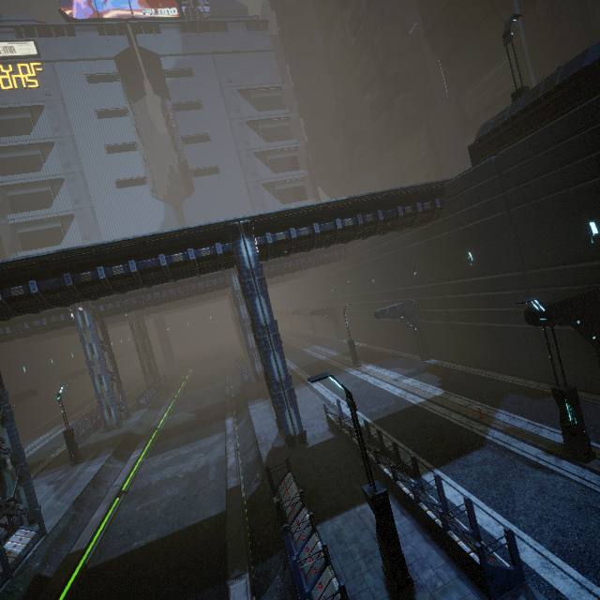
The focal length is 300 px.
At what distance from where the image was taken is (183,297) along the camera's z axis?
1157 inches

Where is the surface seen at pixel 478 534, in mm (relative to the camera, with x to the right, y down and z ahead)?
(4809, 6324, 8078)

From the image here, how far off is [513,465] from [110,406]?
29558 millimetres

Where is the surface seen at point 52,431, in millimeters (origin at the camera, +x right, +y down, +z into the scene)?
(-26786, 14228, 32406)

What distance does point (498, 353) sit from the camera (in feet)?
59.0

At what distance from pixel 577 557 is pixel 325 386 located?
1735cm

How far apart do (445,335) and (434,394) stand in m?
5.88

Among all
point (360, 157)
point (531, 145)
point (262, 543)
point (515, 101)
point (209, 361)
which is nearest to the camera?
point (262, 543)

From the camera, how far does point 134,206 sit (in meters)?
51.1

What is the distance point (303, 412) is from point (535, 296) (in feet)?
48.0

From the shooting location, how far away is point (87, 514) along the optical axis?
52.2 ft

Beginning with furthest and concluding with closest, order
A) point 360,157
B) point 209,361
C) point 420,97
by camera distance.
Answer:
point 209,361 → point 360,157 → point 420,97

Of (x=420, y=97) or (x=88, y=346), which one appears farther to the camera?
(x=420, y=97)

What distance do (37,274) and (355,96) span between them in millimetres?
54267

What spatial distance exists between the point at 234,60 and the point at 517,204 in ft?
204

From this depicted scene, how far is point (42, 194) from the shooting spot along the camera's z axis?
4834 centimetres

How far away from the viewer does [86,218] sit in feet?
161

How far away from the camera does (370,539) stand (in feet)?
29.8

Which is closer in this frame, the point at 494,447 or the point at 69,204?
the point at 494,447

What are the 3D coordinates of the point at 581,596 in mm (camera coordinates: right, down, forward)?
(5987, 6305, 6375)

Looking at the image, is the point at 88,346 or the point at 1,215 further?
the point at 1,215

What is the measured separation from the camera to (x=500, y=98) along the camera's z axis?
28516 mm

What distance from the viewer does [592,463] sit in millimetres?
9711
